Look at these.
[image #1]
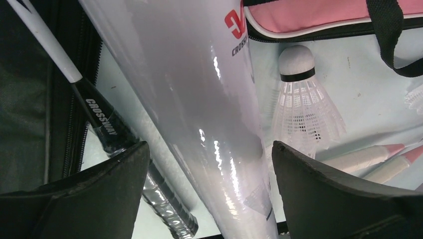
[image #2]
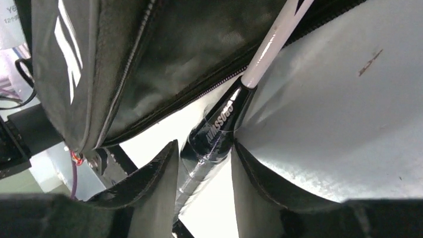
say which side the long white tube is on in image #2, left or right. right
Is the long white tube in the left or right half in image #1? left
